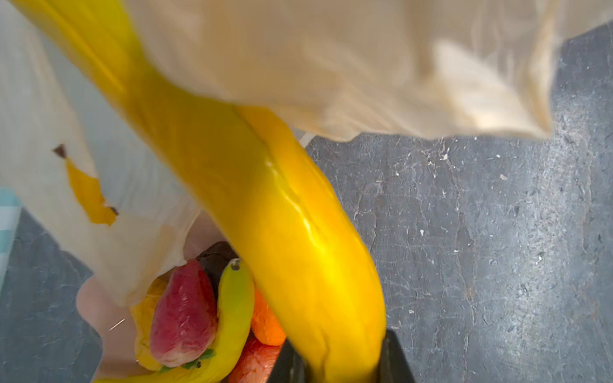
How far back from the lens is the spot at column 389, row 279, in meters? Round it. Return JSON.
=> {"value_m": 0.28}
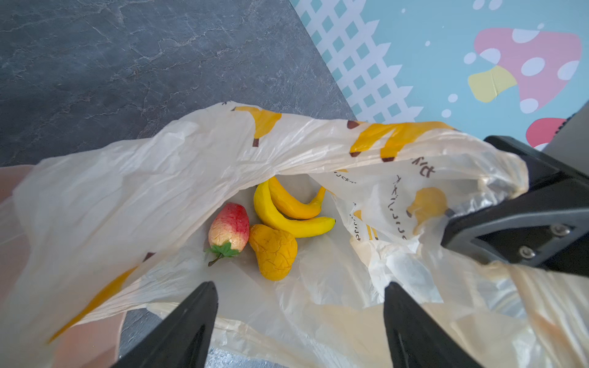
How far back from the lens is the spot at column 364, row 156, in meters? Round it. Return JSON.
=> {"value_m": 0.12}
